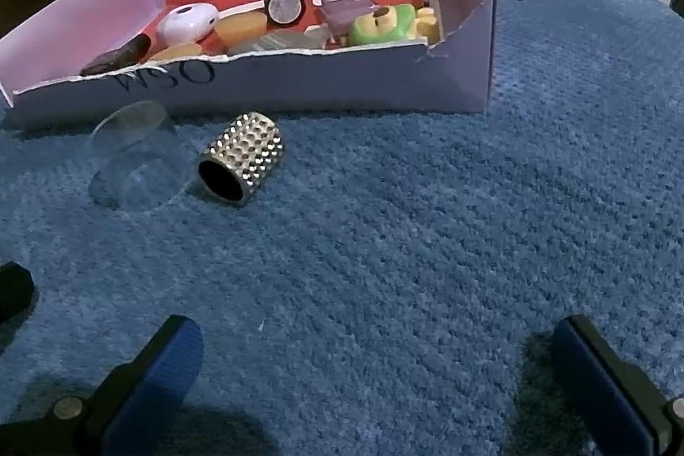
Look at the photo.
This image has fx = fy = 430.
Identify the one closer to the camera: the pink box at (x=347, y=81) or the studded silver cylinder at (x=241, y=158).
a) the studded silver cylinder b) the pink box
a) the studded silver cylinder
